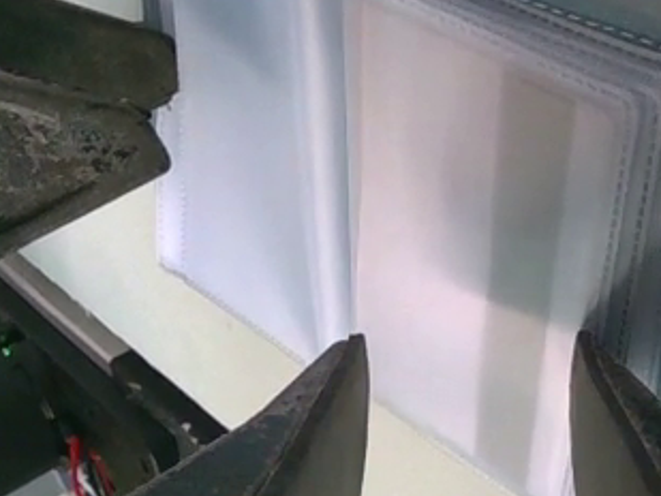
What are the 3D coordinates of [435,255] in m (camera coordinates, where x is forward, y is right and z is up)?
(0.161, 0.019, -0.001)

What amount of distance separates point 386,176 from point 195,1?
0.059m

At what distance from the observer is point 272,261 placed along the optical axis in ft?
0.671

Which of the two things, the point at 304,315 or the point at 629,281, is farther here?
the point at 304,315

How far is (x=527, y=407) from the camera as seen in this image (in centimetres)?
15.9

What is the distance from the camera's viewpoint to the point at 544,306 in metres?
0.145

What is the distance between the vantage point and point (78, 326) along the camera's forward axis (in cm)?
37.7

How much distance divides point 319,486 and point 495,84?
0.215 ft

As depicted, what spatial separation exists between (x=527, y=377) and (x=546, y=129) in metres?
0.047

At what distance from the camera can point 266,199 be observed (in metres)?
0.197

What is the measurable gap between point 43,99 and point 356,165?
0.053 metres

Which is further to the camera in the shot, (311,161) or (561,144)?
(311,161)

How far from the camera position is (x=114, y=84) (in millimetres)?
214

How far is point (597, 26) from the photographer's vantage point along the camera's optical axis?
0.126 m

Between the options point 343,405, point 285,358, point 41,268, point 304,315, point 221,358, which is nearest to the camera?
point 343,405

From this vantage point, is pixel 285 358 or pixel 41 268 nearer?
pixel 285 358

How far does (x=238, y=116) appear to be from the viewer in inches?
7.63

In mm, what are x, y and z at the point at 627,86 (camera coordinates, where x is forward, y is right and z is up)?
(117, 39, 21)

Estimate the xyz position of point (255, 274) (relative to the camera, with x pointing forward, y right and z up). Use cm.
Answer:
(21.2, -1.6, -0.6)

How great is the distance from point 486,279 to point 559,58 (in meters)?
0.043

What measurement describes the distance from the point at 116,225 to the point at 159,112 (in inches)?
3.77

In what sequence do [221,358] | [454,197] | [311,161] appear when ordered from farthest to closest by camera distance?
[221,358]
[311,161]
[454,197]

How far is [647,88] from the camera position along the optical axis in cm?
11.5
